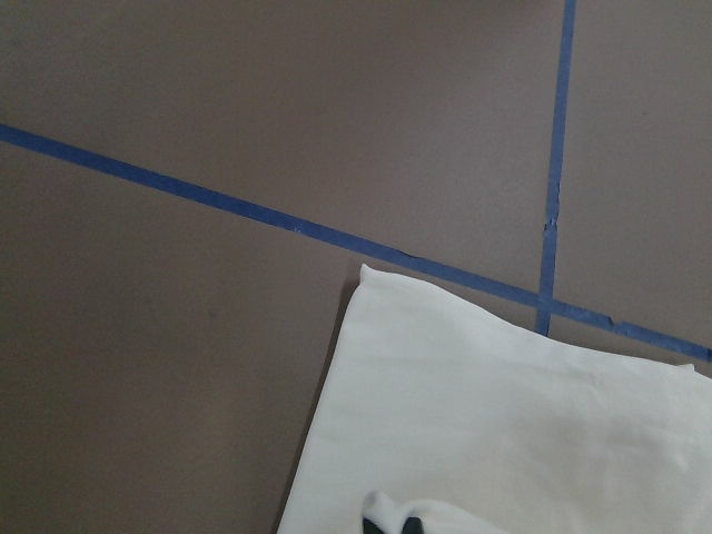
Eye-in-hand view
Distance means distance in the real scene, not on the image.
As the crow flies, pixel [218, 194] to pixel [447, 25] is 9.0 in.
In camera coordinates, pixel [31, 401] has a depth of 10.1 in.
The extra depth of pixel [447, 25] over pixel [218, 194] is 3.5 in.
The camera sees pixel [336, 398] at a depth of 11.2 in.
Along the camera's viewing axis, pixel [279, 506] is 10.4 in out.
